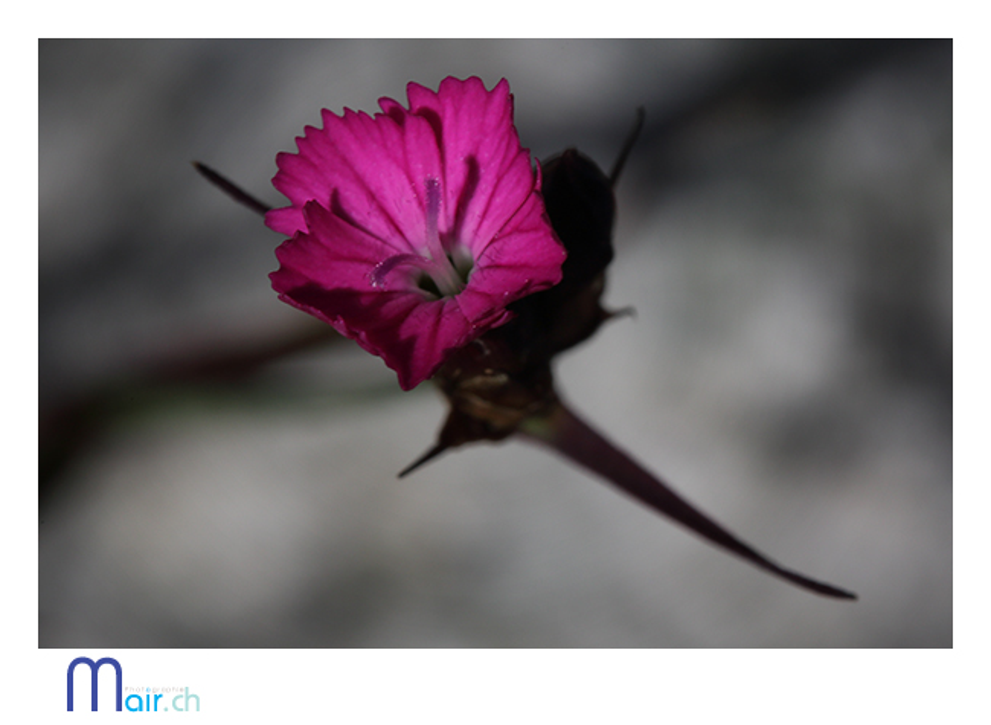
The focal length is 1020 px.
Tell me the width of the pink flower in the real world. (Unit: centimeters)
1.9 cm.
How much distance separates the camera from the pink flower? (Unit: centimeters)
7.4 cm.
